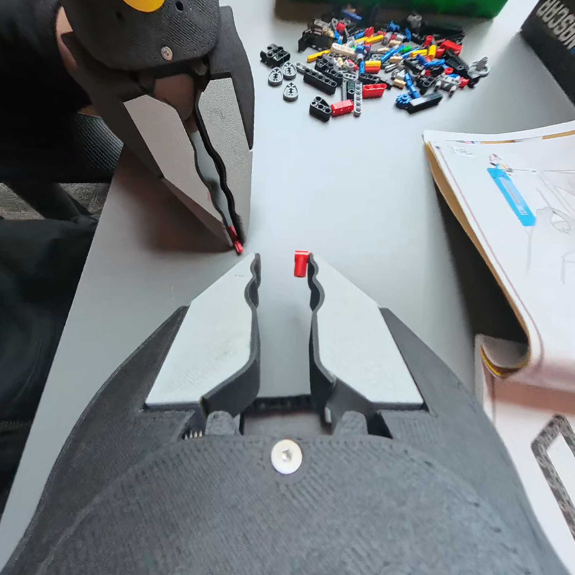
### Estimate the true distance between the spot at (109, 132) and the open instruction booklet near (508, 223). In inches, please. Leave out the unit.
15.3

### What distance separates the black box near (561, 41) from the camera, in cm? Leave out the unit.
26.8

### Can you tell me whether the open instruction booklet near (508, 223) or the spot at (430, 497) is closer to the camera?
spot at (430, 497)

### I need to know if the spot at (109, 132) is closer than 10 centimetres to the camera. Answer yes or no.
no

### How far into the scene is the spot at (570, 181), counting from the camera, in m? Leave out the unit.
0.217

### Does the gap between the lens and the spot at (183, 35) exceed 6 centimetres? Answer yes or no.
yes

